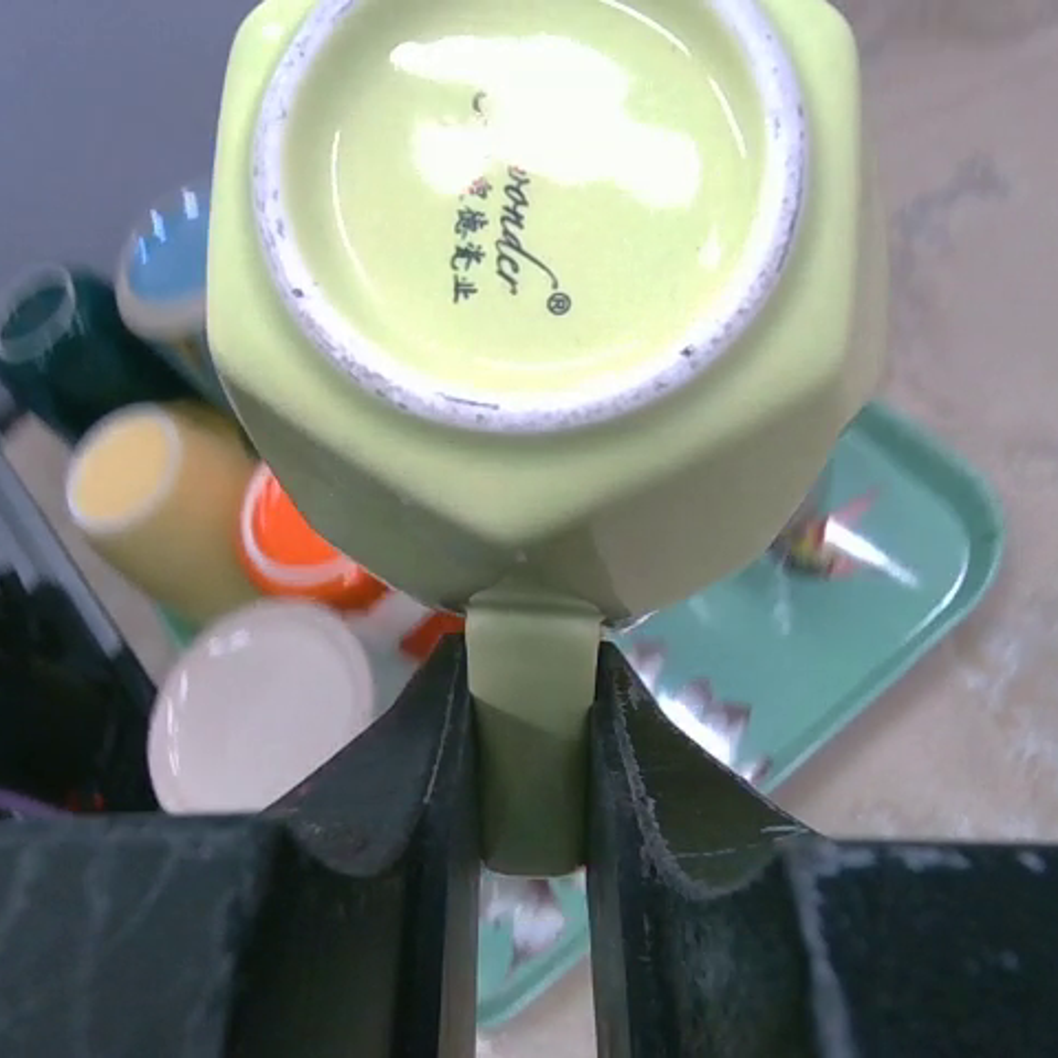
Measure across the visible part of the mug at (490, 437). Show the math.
True size: about 5.6 cm
Endpoints: (252, 437), (836, 437)
Size in the image = 836 - 252 = 584 px
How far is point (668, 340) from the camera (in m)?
0.081
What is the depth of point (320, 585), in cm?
35.7
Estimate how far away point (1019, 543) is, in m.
0.376
